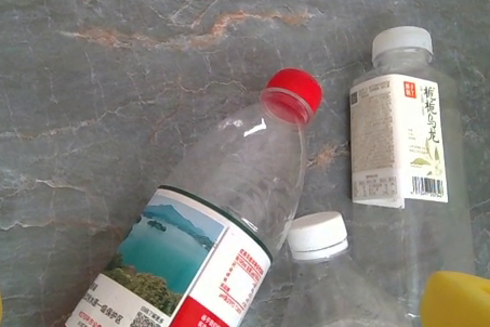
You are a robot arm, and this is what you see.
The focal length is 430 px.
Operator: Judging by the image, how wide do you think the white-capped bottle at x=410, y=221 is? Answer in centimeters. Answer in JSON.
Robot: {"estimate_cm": 7.2}
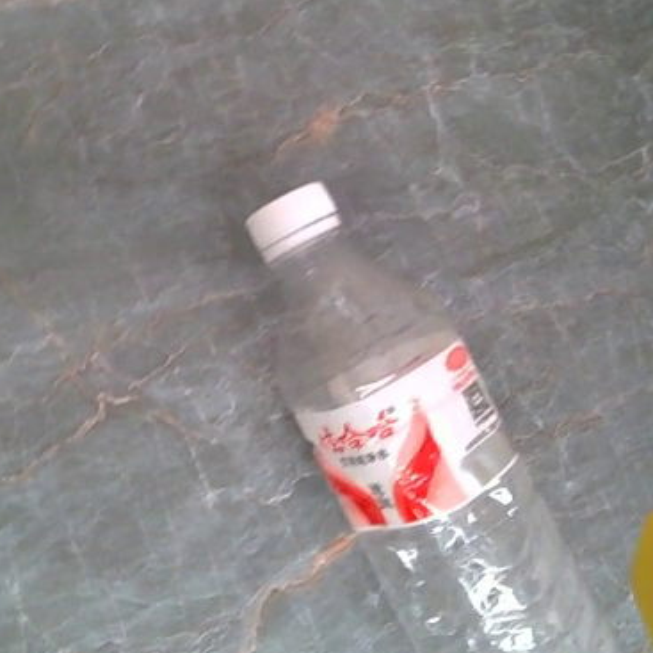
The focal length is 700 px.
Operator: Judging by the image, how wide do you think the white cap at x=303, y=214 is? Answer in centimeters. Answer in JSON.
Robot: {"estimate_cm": 1.8}
